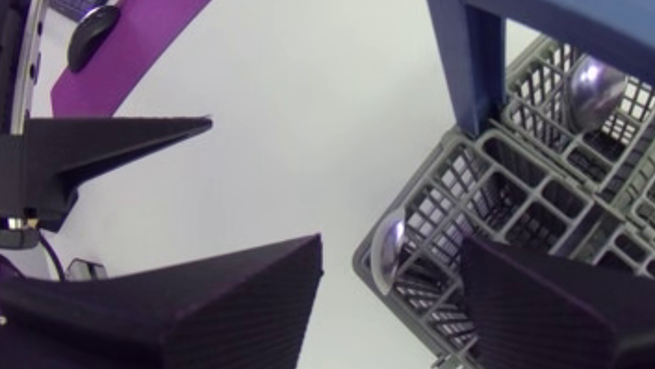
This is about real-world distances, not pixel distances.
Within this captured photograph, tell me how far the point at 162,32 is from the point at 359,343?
1.431 ft

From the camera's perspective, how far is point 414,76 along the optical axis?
0.992 ft

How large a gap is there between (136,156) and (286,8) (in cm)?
29.5

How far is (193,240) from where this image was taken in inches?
13.88

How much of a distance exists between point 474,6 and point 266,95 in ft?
1.00

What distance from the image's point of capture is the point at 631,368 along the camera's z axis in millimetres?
43

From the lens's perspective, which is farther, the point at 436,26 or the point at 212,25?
the point at 212,25

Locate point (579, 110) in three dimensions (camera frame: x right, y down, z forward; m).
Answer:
(0.086, -0.024, 0.125)

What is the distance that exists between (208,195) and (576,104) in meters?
0.30

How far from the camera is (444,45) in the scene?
0.319 feet

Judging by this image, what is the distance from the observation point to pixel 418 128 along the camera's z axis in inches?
11.36

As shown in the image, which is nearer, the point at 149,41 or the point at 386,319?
the point at 386,319

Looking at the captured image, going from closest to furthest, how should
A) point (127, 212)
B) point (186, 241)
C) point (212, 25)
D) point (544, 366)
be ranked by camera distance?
1. point (544, 366)
2. point (186, 241)
3. point (127, 212)
4. point (212, 25)

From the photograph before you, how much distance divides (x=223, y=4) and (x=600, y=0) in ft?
1.54

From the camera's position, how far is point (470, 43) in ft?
0.28

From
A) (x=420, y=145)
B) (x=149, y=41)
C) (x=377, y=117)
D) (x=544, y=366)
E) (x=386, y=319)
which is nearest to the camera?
(x=544, y=366)

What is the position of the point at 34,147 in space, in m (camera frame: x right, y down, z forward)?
(-0.105, -0.009, 0.124)

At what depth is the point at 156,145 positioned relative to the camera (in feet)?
0.49

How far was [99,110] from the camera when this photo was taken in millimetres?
503

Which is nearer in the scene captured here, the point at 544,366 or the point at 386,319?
the point at 544,366

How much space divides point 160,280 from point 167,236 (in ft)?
1.07

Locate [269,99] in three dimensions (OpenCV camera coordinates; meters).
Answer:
(-0.051, -0.073, 0.361)

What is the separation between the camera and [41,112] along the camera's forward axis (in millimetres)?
626
